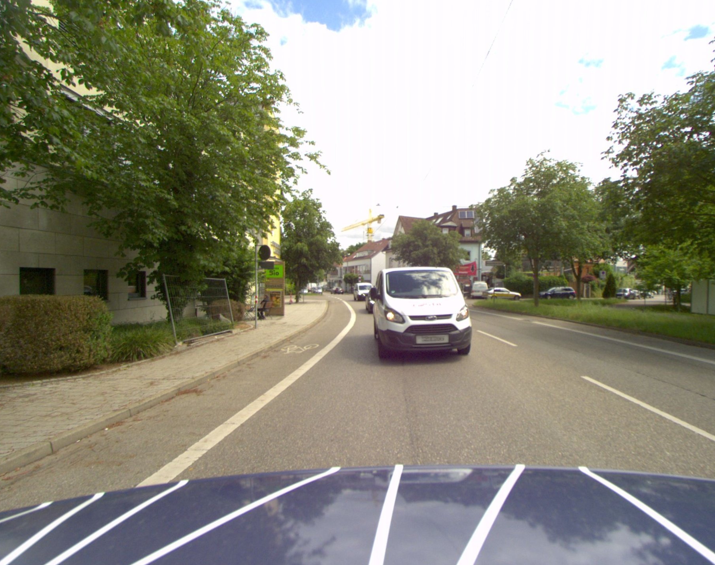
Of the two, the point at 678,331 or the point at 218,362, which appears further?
the point at 678,331

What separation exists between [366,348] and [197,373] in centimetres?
405

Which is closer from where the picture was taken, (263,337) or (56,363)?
(56,363)

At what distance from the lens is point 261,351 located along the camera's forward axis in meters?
9.97

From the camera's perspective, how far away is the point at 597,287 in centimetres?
4074

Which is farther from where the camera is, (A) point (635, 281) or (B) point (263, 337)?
(A) point (635, 281)

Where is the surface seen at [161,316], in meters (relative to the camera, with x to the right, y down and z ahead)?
(-6.71, 1.21, 13.46)

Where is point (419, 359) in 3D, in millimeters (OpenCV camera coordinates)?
(1417, 1695, 7753)

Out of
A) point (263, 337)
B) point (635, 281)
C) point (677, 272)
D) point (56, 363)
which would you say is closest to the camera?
point (56, 363)

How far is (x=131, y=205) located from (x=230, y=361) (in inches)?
163

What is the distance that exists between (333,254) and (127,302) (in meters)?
24.2

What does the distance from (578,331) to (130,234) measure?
45.9 ft

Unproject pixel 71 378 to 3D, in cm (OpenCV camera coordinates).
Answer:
(-504, 173, 710)

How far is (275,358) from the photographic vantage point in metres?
9.35

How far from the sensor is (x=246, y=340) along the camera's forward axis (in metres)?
12.2

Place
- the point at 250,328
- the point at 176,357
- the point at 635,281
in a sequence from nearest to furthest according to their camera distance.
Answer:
the point at 176,357, the point at 250,328, the point at 635,281

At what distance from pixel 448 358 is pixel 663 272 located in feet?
62.3

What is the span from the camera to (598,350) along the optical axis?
8.33 metres

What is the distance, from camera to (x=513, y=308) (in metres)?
20.5

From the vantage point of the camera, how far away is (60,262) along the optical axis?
9754mm

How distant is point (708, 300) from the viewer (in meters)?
17.0

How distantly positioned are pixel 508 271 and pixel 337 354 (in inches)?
1485

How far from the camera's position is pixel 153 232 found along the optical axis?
27.0 feet
